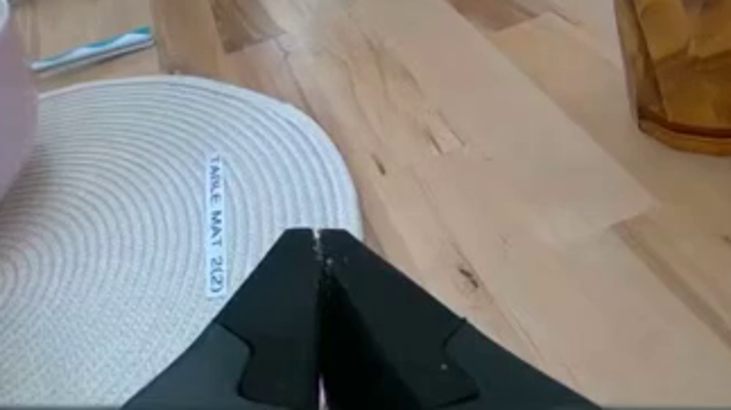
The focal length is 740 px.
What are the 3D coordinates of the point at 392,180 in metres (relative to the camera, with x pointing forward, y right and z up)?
(0.325, 0.010, 0.011)

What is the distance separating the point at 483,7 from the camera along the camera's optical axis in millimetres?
424

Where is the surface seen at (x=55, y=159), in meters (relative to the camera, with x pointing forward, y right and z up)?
(0.398, -0.178, 0.025)

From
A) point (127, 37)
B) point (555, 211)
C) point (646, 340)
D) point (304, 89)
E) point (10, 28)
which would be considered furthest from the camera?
point (127, 37)

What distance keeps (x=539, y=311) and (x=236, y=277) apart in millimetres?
116

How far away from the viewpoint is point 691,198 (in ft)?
0.92

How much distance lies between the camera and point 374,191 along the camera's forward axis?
321mm

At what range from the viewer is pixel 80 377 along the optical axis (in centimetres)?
27.3

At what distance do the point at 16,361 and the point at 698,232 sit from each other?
0.846 feet

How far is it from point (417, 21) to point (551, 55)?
9.0 centimetres

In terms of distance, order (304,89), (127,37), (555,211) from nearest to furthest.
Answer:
(555,211), (304,89), (127,37)

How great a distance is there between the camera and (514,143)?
1.067 feet

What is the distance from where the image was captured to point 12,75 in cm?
32.8

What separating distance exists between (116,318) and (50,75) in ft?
0.91

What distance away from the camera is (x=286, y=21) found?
0.47 metres

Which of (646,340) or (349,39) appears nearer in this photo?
(646,340)

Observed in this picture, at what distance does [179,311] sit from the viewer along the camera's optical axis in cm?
28.8

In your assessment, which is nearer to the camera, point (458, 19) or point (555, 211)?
point (555, 211)

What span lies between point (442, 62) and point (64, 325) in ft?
0.74

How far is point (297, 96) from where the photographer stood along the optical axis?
39.8 cm

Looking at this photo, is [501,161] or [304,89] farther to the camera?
[304,89]

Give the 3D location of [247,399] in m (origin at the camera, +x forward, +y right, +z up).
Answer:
(0.061, -0.010, -0.016)

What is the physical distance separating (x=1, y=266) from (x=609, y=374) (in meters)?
0.27
